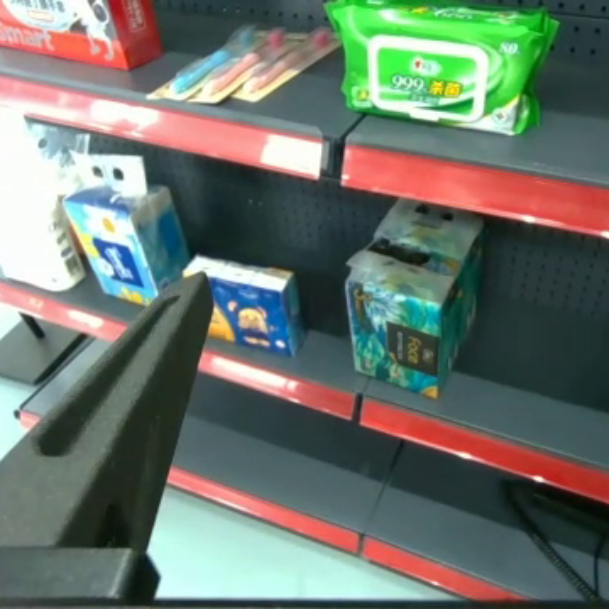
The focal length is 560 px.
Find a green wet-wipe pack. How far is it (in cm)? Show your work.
Pixel: (444, 60)
Edge pixels: (345, 60), (534, 72)
Apparent size = √((534 − 345)² + (72 − 60)²) = 189 px
True size ≈ 17.8 cm
Depth = focal length × true size ÷ apparent size = 560 × 17.8 ÷ 189 = 52.7 cm
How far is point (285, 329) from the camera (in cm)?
79.7
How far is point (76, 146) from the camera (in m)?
0.797
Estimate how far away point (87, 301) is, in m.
0.903
